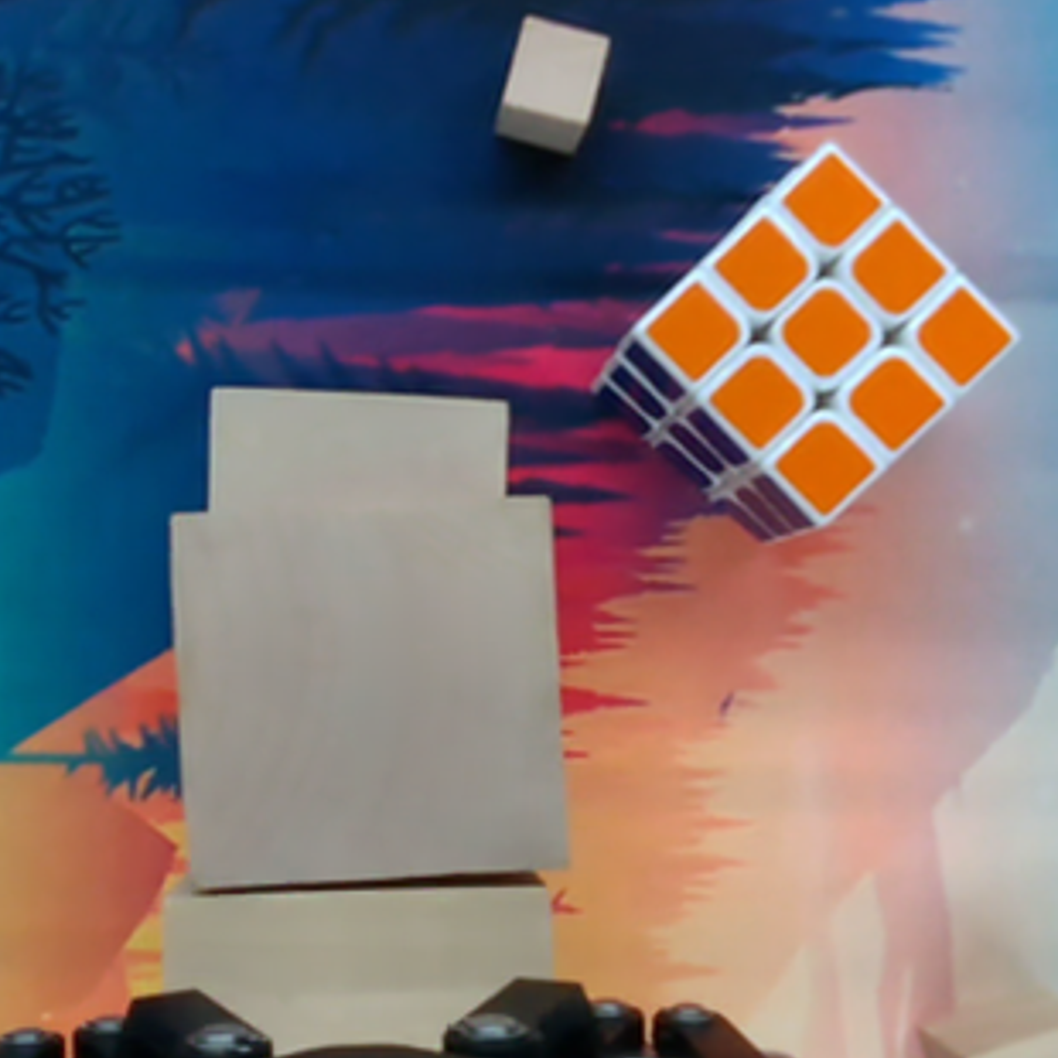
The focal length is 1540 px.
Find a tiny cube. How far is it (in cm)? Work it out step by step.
Position in the image: (554, 76)
Opposite edges: (511, 75), (597, 98)
Apparent size = √((597 − 511)² + (98 − 75)²) = 89 px
Physical size ≈ 2.0 cm
Distance from the camera = focal length × physical size / apparent size = 1540 × 2.0 / 89 = 34.6 cm
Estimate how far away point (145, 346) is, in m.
0.359
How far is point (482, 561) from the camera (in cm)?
23.8
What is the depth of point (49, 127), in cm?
36.0
